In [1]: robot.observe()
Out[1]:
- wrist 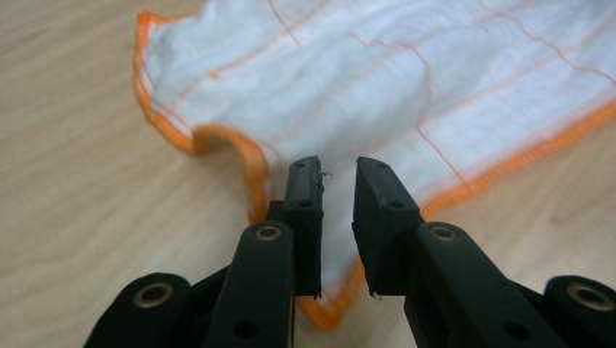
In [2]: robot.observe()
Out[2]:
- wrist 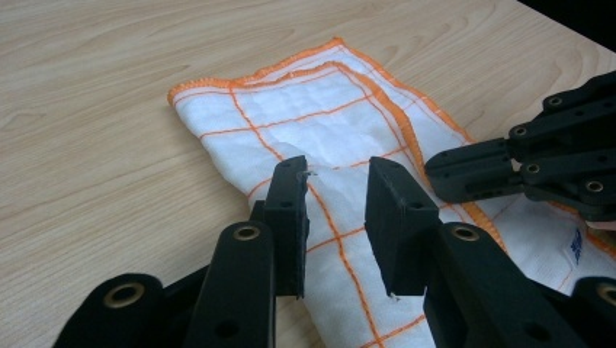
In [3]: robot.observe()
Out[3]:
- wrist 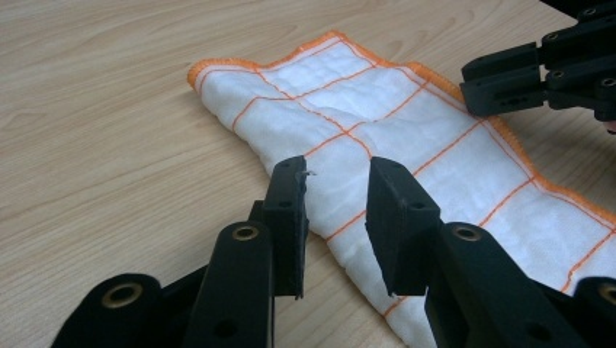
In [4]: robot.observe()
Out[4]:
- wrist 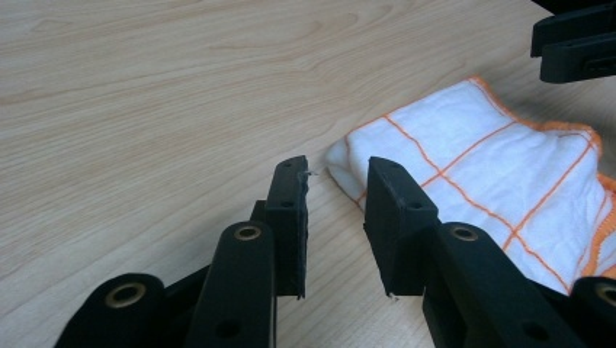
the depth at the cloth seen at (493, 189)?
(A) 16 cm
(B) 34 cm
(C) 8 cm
A
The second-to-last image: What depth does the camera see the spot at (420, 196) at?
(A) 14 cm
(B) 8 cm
B
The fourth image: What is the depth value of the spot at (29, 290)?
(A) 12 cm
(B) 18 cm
A
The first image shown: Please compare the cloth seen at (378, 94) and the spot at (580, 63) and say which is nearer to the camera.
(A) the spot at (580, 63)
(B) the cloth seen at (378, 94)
B
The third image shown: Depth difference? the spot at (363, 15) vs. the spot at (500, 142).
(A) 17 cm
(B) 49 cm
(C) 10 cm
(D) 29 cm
C
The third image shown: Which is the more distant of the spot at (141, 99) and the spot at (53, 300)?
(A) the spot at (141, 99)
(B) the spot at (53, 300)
A
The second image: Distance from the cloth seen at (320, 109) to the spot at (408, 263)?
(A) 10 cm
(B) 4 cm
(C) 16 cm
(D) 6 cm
C
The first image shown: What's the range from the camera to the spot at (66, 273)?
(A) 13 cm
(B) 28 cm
A
